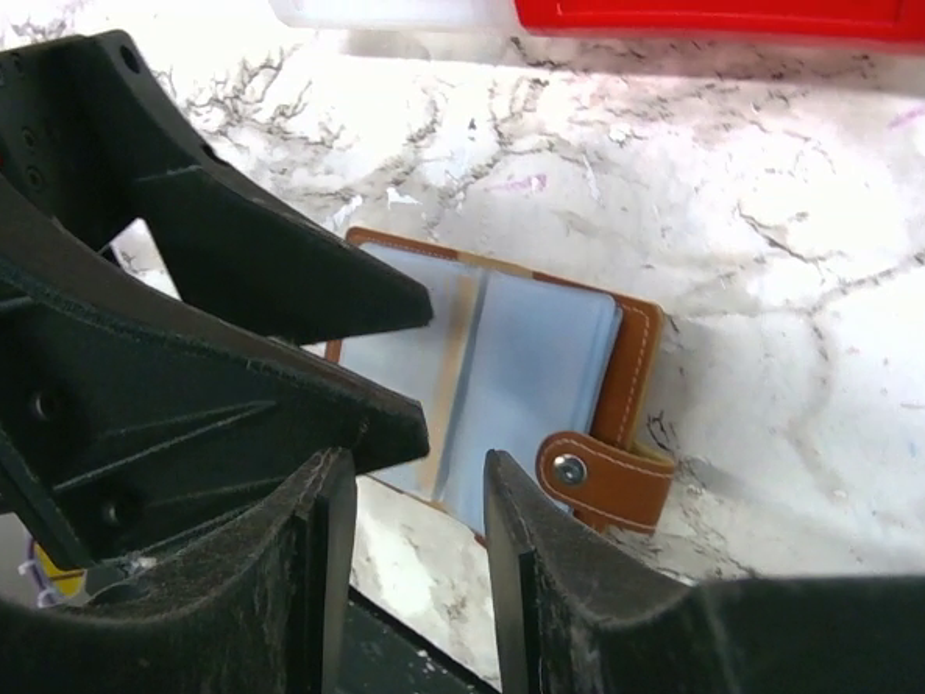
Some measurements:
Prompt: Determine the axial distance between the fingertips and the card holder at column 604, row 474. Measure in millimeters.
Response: about 18 mm

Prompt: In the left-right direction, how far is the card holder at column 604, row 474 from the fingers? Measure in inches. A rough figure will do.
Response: right: 2 in

